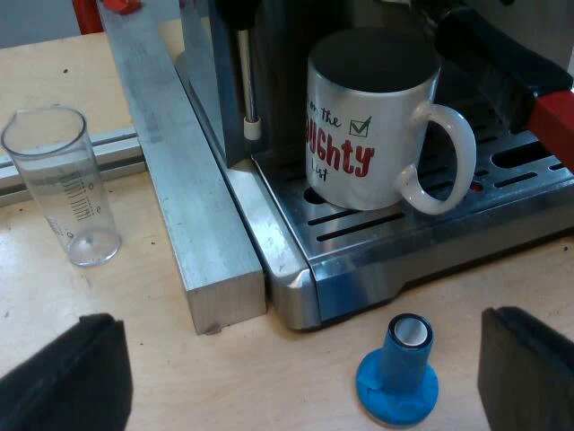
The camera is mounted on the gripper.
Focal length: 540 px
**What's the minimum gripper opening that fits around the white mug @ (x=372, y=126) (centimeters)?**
10.0 cm

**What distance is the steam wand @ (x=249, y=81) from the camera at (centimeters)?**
36.5 cm

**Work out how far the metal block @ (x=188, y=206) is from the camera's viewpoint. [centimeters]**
39.1 cm

